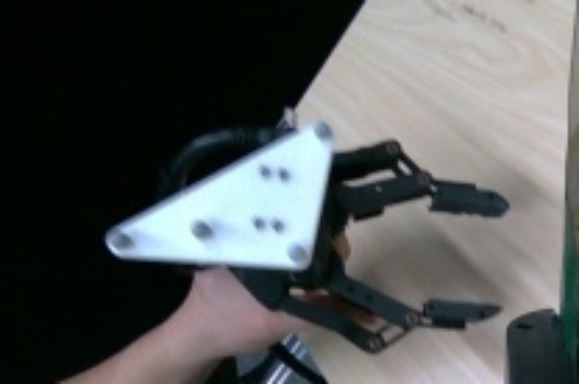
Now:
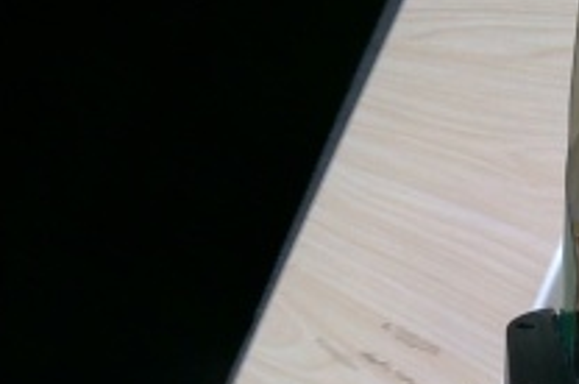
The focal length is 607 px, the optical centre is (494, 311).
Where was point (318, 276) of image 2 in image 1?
out of view
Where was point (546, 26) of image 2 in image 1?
out of view
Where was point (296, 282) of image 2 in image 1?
out of view
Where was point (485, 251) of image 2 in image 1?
out of view
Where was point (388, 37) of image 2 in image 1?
out of view
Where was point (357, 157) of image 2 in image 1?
out of view
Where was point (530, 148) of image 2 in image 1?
out of view
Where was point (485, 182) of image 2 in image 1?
out of view
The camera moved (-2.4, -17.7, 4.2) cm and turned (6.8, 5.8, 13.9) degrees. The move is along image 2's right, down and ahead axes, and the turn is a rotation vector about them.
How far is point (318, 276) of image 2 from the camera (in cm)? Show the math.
Same point in image 1: out of view, so can't triangulate
Depth by eye ≈ 43.9 cm
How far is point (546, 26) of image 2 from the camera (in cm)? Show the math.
Same point in image 1: out of view, so can't triangulate
Depth by eye ≈ 37.9 cm
